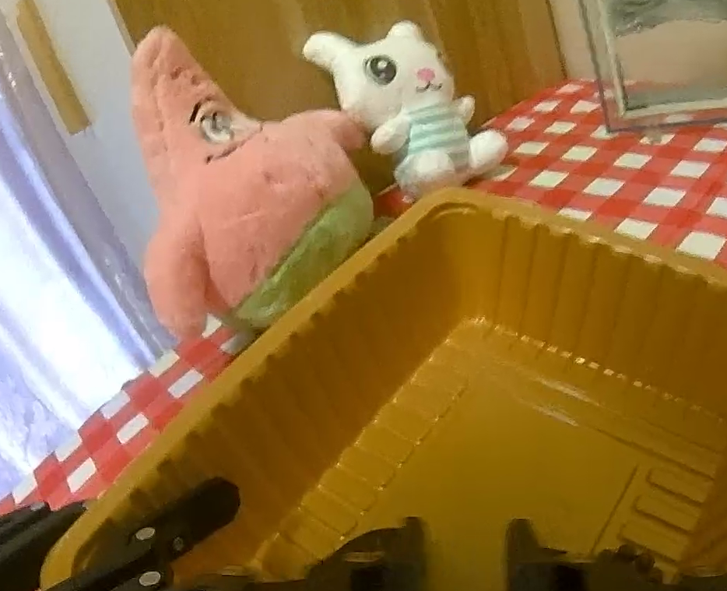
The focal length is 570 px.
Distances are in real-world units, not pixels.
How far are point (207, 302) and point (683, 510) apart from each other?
323 mm

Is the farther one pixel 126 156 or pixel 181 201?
pixel 126 156

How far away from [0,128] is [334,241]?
1.057 m

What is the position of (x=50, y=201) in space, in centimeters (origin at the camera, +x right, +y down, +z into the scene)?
(-70.6, -23.4, 116.5)

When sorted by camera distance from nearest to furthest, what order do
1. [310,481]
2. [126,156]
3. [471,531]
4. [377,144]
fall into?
[471,531] → [310,481] → [377,144] → [126,156]

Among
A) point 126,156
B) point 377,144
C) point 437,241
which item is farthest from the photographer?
point 126,156

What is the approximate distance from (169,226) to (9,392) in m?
1.062

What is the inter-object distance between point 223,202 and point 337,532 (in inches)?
9.43

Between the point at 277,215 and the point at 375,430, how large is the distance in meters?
0.178

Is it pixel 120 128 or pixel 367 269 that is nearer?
pixel 367 269

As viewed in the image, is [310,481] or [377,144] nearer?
[310,481]

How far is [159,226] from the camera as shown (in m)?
0.404

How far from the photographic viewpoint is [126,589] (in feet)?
0.495

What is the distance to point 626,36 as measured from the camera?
477mm

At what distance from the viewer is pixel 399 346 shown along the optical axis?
29.3 centimetres

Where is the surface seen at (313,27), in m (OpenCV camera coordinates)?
(-0.056, -0.256, 0.515)

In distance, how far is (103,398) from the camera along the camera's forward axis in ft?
4.300

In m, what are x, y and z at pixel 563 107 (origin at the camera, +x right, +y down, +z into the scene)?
(0.222, -0.227, 0.628)

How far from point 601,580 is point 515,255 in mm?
230

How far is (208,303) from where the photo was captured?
0.402m

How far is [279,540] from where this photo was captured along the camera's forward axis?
9.53 inches

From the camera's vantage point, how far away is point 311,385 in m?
0.257

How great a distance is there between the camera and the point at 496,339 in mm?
307
